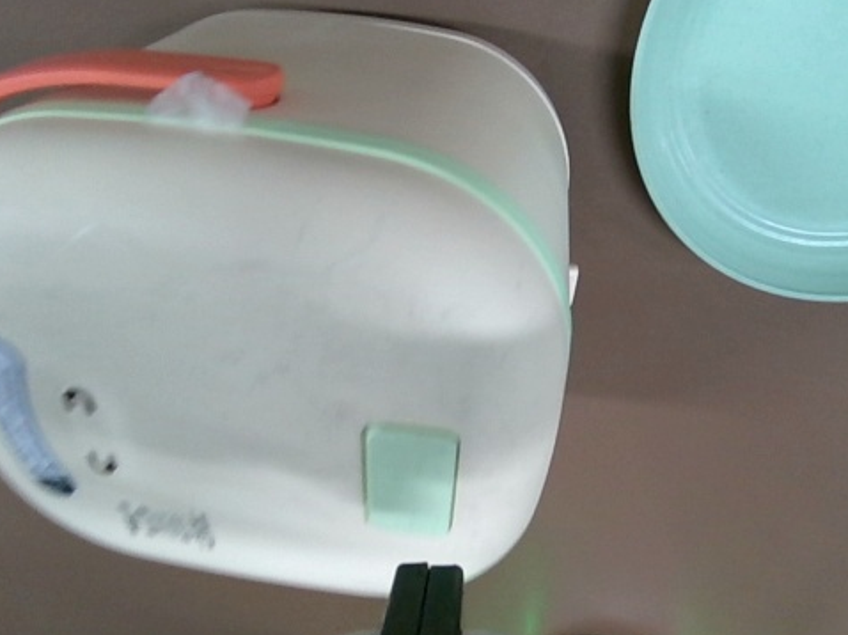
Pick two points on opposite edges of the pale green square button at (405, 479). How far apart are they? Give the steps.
Physical size ≈ 2.6 cm
Edge pixels: (362, 475), (454, 485)
Size in pixels = √((454 − 362)² + (485 − 475)²) = 93 px
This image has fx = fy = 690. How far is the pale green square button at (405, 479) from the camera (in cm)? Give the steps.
Distance = focal length × physical size ÷ size in pixels = 690 × 2.6 ÷ 93 = 19.3 cm
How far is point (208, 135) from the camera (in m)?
0.163
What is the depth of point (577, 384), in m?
0.401
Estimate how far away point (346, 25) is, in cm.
25.6
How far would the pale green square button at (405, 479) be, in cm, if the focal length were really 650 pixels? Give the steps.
Distance = focal length × physical size ÷ size in pixels = 650 × 2.6 ÷ 93 = 18.2 cm
